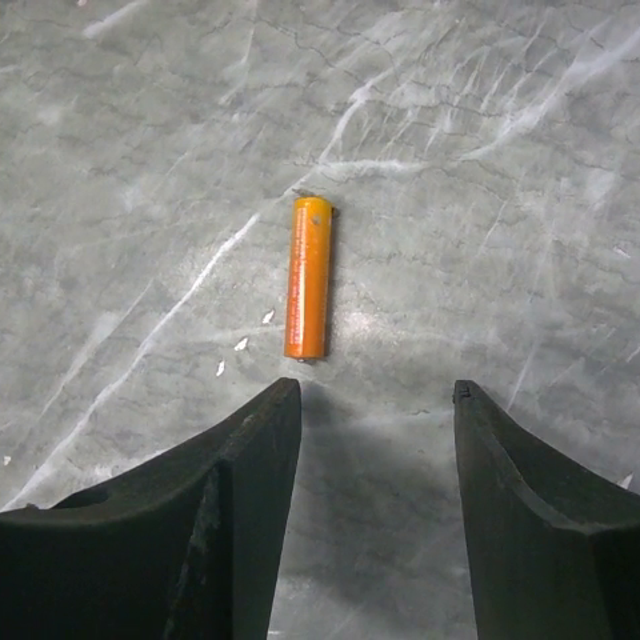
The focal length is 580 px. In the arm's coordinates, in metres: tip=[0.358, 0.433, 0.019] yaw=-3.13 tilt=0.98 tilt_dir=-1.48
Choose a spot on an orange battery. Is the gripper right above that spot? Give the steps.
Orange battery: at (308, 272)
Spot straight below the gripper: (377, 389)
Gap right in the image ≈ -0.018 m
Gap up in the image ≈ 0.030 m
Image right, in the arm's axes = (cos(yaw), sin(yaw)) = (cos(-3.13), sin(-3.13)) = (-1.000, -0.012)
Image up, in the arm's axes = (-sin(yaw), cos(yaw)) = (0.012, -1.000)
Move = gap right × image right + gap up × image up = -0.018 × (-1.000, -0.012) + 0.030 × (0.012, -1.000) = (0.018, -0.030) m
Goal = tip + move = (0.358, 0.433) + (0.018, -0.030) = (0.376, 0.403) m
Distance to move = √(0.018² + (-0.030)²) = 0.035 m
Lined up (within 0.02 m)? 0.035 ≥ 0.02, so no
